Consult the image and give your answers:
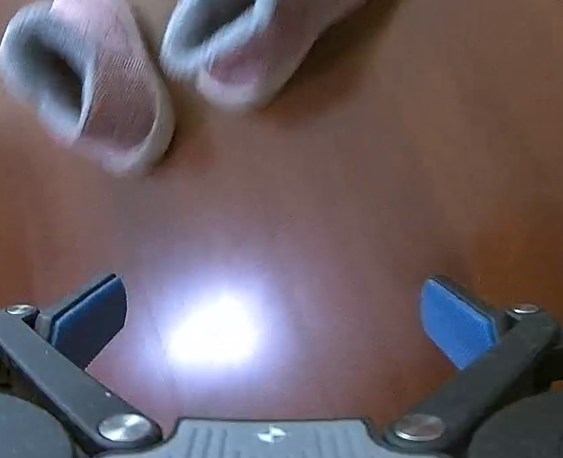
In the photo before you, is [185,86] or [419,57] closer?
[419,57]

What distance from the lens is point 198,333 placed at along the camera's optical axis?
0.431 meters

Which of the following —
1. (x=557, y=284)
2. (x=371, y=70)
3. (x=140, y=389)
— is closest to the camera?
(x=557, y=284)

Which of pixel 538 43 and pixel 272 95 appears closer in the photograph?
pixel 538 43

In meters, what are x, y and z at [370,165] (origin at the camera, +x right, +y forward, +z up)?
(0.069, 0.381, 0.048)

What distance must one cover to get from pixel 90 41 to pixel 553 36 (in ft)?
1.233

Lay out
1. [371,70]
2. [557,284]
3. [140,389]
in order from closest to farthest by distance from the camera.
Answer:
[557,284], [371,70], [140,389]

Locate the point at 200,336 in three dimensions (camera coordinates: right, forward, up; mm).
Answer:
(-71, 430, -95)

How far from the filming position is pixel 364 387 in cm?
37.7

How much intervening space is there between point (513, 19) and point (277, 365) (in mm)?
339

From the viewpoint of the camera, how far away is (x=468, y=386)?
0.074m

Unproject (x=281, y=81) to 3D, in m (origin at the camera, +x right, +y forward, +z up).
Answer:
(0.000, 0.376, 0.114)

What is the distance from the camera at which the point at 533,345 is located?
0.084 m

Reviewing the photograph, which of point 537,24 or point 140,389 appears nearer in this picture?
point 537,24

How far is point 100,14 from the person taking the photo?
40.2 cm

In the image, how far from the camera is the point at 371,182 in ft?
1.248

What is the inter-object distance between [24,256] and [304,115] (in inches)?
14.02

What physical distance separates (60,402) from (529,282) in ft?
1.121

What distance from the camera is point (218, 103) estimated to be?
0.431 m

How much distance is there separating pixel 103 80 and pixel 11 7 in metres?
0.342

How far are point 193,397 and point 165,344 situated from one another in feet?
0.180

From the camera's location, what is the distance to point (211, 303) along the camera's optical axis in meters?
0.426

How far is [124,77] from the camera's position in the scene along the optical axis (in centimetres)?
39.2
